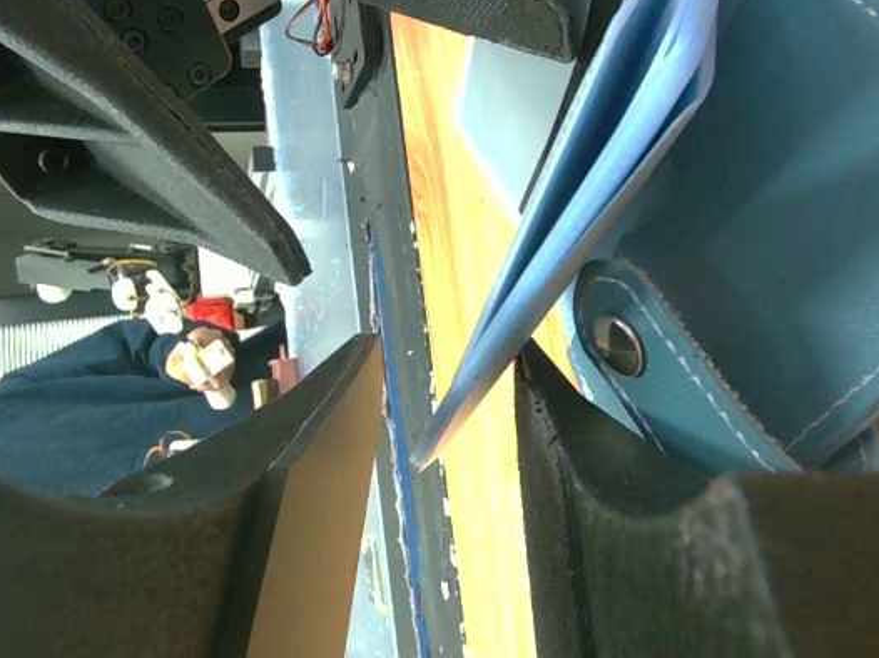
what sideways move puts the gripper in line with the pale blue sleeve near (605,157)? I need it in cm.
2.6 to the right
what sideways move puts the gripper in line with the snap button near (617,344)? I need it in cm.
2.7 to the right
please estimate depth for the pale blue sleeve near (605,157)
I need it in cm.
10.8
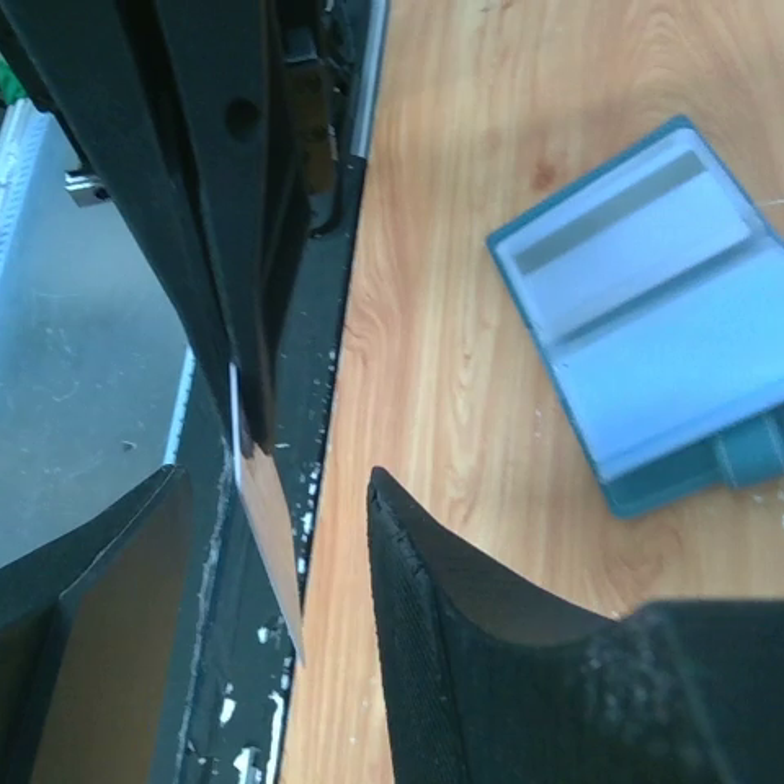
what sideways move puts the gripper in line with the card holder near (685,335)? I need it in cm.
15.7 to the right
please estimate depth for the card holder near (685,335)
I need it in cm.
27.7
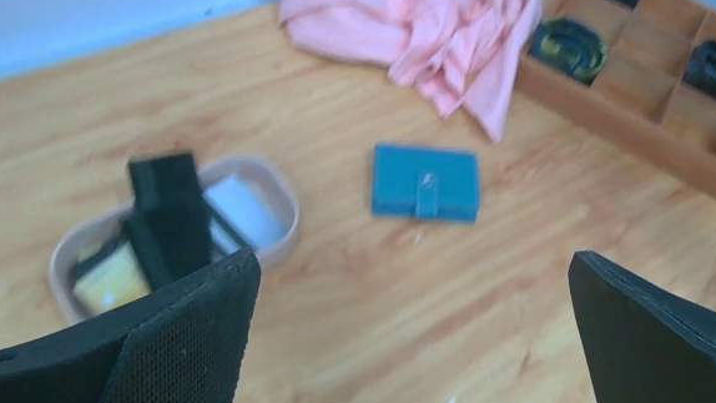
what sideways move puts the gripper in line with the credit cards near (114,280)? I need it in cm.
24.0 to the left
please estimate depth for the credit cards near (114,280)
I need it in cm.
42.4
